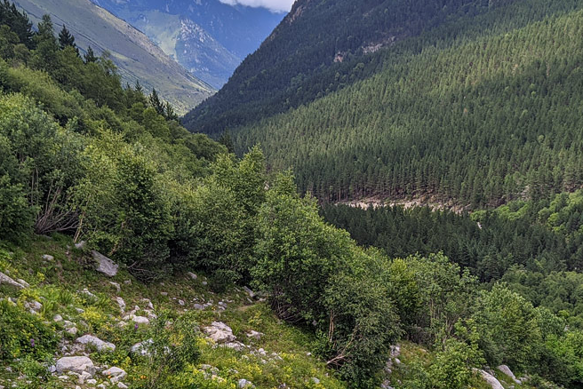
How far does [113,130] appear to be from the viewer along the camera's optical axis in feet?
210

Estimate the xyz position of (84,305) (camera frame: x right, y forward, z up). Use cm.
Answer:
(-949, 2142, -516)

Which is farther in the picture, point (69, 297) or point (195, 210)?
point (195, 210)

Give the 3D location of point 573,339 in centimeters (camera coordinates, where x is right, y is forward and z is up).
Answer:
(2886, 4782, -1504)

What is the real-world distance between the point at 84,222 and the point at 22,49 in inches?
2447

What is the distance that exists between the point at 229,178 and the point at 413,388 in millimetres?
19458

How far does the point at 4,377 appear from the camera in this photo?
45.1ft

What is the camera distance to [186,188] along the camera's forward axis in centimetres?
3655

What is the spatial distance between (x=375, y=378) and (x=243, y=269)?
11461 millimetres

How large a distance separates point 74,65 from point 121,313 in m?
69.2

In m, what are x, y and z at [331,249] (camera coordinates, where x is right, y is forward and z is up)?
(2.52, 29.79, -3.57)

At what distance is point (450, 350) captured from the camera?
85.8 ft

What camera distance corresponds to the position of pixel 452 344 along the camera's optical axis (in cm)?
2711

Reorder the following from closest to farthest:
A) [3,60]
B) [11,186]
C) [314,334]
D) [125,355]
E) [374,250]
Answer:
[125,355] < [11,186] < [314,334] < [374,250] < [3,60]

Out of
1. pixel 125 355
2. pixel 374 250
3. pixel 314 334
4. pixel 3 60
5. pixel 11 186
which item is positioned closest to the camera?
pixel 125 355

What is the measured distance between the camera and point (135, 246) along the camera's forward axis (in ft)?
89.8

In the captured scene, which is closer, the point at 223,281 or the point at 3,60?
the point at 223,281

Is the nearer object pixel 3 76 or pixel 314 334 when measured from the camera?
pixel 314 334

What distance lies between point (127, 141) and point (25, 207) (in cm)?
4234

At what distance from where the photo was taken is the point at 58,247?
25795 mm

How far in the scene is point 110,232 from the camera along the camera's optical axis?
27196 millimetres

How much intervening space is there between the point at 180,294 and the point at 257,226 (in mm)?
6982

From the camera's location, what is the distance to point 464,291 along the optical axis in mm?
43643
